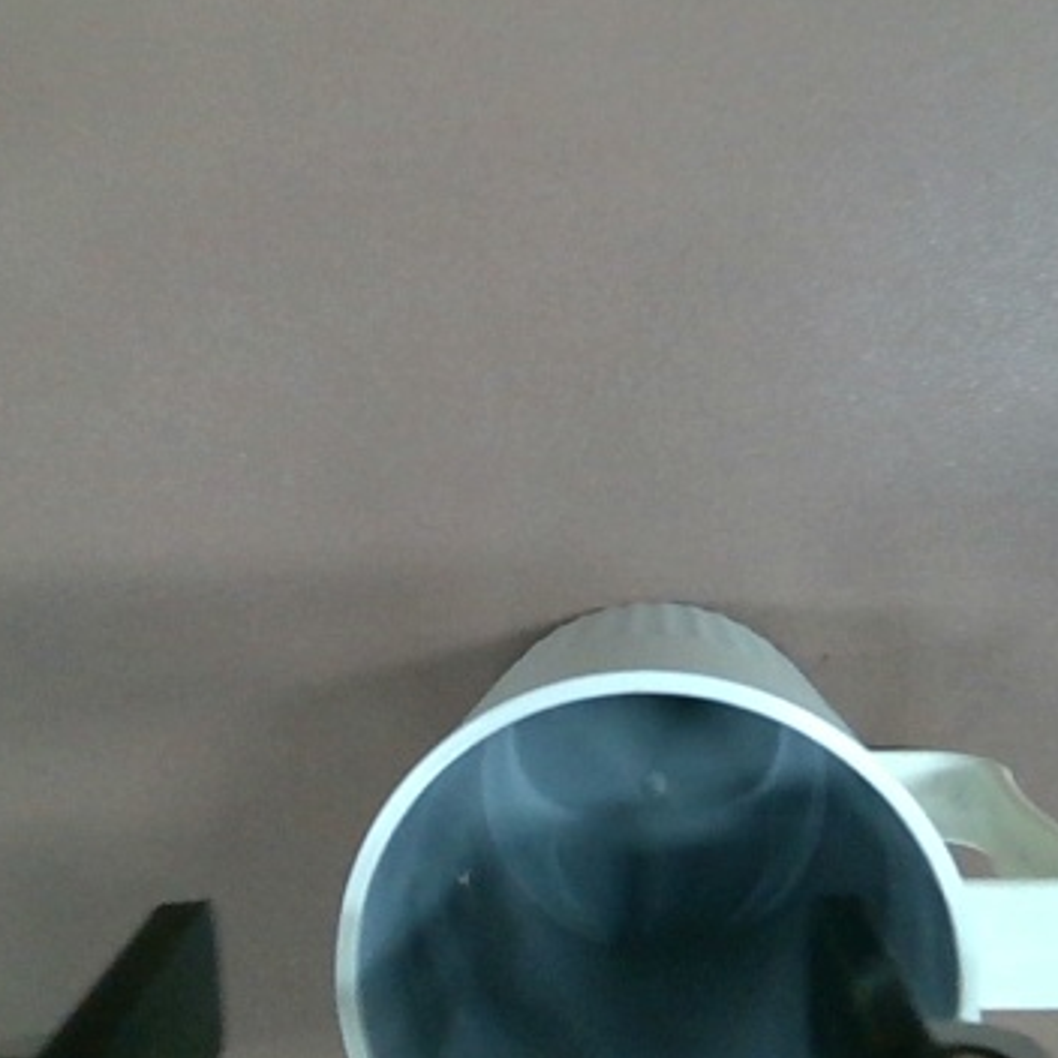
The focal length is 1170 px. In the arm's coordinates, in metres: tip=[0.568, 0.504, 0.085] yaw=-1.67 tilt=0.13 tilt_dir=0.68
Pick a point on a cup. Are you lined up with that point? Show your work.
Cup: at (572, 957)
Where the gripper would land: (566, 792)
Gap right in the picture ≈ 0.003 m
Gap up in the picture ≈ -0.025 m
Picture right, in the arm's axes = (cos(yaw), sin(yaw)) = (cos(-1.67), sin(-1.67)) = (-0.099, -0.995)
Picture up, in the arm's axes = (-sin(yaw), cos(yaw)) = (0.995, -0.099)
Move = gap right × picture right + gap up × picture up = 0.003 × (-0.099, -0.995) + (-0.025) × (0.995, -0.099) = (-0.025, -0.001) m
Target = tip + move = (0.568, 0.504) + (-0.025, -0.001) = (0.543, 0.503) m
Distance to move = √((-0.025)² + (-0.001)²) = 0.025 m
Lined up (within 0.02 m)? 0.025 ≥ 0.02, so no
